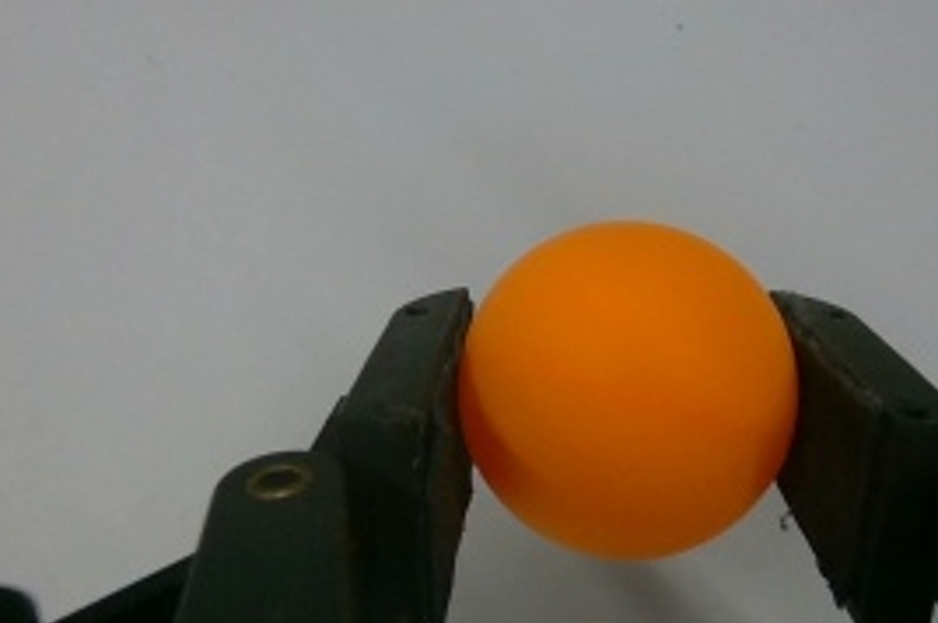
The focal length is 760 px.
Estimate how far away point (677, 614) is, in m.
0.135
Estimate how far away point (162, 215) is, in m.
0.169
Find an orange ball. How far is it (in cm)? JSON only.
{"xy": [624, 369], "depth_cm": 6.7}
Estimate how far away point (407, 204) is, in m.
0.171
